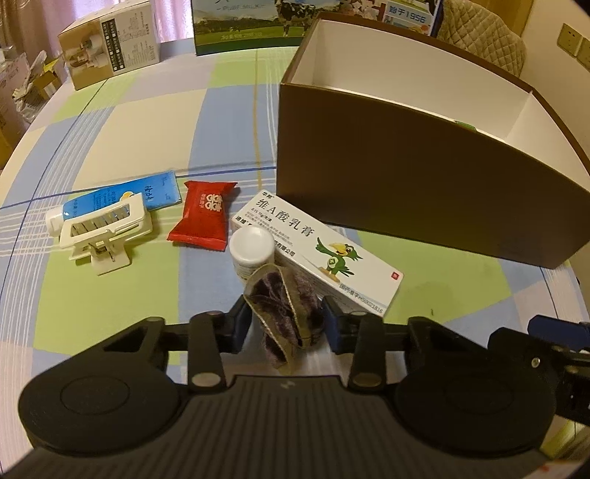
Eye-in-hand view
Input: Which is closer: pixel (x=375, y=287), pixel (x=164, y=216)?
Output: pixel (x=375, y=287)
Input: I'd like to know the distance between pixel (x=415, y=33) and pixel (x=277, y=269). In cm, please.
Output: 34.4
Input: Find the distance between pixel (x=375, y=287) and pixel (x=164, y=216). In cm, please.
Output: 18.2
